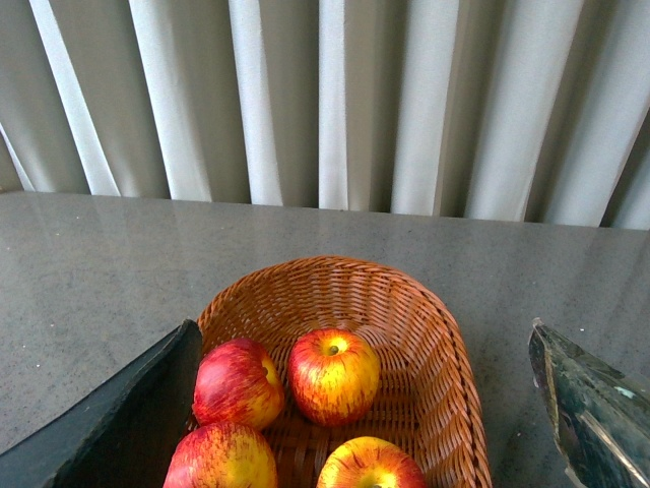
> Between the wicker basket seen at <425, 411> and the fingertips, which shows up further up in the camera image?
the fingertips
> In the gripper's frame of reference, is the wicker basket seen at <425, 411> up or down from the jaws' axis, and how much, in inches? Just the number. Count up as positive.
-8.0
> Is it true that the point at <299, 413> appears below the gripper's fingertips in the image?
yes
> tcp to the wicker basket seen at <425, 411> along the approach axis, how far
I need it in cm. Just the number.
13.8
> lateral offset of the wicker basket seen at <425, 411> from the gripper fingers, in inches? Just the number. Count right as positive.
+2.8
